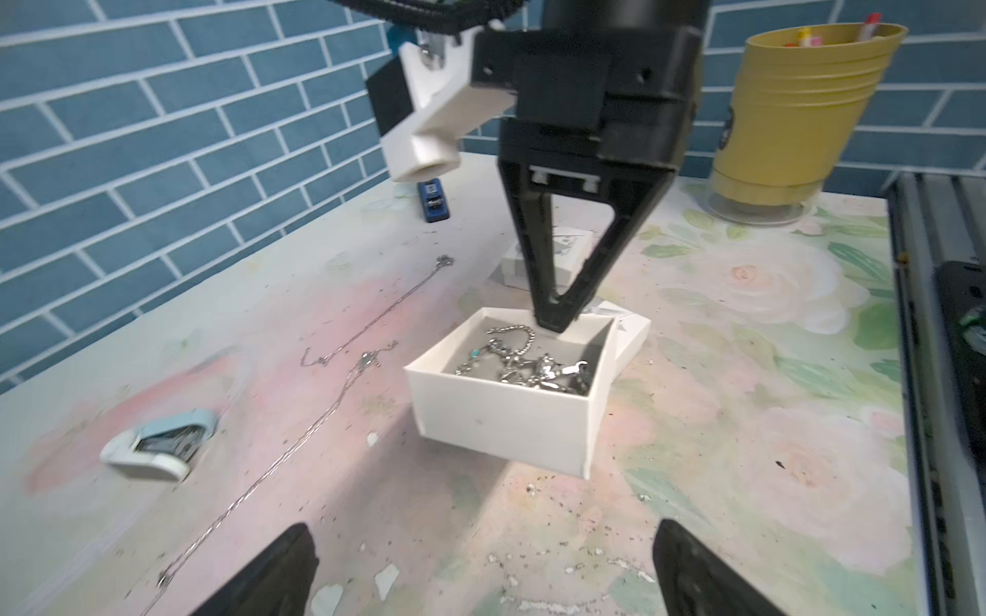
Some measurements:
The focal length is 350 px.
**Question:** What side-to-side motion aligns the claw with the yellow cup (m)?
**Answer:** right 0.294

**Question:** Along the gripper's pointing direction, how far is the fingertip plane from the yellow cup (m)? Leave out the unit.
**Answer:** 0.310

